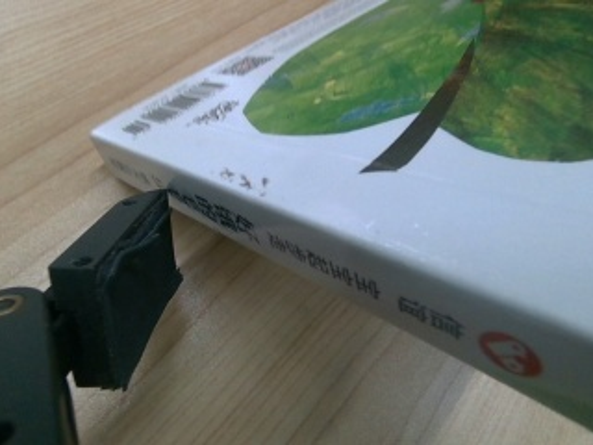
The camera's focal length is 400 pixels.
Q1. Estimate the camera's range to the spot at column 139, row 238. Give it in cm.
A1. 8.5 centimeters

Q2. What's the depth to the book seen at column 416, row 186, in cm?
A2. 7.7 centimeters

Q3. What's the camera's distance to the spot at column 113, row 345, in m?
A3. 0.076 meters

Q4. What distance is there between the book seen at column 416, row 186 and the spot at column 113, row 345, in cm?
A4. 6.5 centimeters

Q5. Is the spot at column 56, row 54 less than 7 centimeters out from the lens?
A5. no

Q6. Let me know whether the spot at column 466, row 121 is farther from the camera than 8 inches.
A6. no

